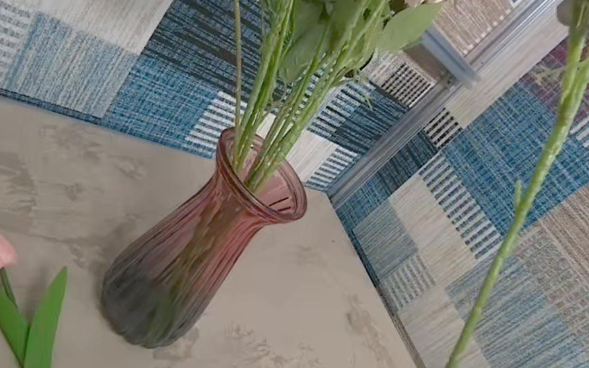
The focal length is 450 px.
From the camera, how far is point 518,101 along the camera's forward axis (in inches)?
31.99

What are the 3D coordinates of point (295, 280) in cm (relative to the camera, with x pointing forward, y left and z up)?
(71.8, -0.1, -14.3)

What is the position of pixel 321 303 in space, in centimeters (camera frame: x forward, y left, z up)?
(72.7, -4.2, -17.9)

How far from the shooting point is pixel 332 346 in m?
0.677

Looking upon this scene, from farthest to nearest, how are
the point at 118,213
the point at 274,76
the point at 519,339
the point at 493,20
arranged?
1. the point at 493,20
2. the point at 519,339
3. the point at 118,213
4. the point at 274,76

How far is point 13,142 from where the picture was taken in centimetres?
50.8

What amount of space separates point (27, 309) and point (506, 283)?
0.714 metres

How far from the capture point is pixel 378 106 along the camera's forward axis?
0.889 meters

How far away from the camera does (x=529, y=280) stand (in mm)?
758

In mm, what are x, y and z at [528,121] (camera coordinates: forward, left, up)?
(797, -413, 104)

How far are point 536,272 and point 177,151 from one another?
61.9cm

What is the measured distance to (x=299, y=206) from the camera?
41.2cm

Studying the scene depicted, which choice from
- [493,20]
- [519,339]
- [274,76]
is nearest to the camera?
[274,76]

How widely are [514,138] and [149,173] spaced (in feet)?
2.054

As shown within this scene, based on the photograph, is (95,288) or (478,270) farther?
(478,270)

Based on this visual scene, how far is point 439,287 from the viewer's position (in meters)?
0.861

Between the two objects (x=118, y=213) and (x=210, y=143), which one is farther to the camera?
(x=210, y=143)

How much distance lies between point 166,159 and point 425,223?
0.517 metres

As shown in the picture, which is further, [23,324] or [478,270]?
[478,270]

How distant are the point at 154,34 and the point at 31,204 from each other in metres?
0.247

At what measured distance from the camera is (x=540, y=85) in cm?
79.1

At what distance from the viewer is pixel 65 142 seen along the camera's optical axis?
0.561m

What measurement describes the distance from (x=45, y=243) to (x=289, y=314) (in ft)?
1.104
